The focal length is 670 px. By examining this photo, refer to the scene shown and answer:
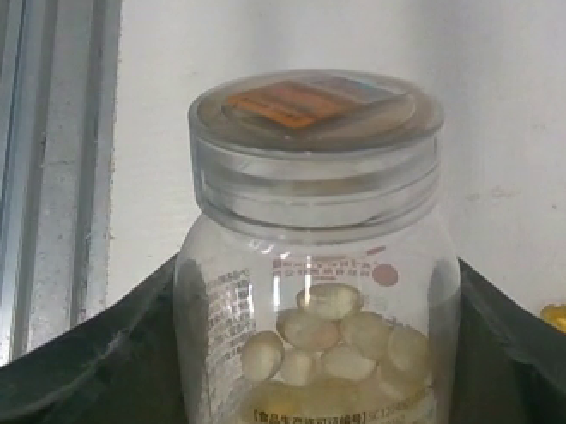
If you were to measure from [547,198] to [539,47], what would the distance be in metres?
0.085

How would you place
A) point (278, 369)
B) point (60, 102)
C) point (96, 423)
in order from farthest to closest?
point (60, 102) > point (278, 369) > point (96, 423)

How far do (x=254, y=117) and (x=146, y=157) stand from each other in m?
0.274

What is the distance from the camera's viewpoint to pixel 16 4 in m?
0.407

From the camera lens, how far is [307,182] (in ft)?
0.300

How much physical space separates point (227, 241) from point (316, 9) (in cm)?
29.7

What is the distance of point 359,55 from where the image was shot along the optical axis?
0.360m

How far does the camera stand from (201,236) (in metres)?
0.108

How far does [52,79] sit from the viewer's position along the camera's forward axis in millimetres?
389

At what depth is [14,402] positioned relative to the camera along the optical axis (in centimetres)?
7.3

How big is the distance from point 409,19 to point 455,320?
28.0cm

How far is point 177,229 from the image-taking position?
350 mm

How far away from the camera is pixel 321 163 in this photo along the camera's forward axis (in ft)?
0.297

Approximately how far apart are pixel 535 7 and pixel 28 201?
0.973ft

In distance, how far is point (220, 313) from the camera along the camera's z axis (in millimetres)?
105

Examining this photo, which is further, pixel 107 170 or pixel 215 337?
pixel 107 170

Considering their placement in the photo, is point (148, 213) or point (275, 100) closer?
point (275, 100)

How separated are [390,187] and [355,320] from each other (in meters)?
0.021

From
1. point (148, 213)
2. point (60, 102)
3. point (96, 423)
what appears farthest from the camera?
point (60, 102)

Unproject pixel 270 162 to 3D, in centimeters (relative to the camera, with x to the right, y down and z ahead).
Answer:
(-0.2, -0.7, 9.1)

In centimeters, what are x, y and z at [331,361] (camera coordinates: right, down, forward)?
(0.7, 2.2, 10.0)

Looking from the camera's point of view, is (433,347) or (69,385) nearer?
(69,385)

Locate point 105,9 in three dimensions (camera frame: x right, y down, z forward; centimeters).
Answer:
(-10.4, -12.0, 39.6)
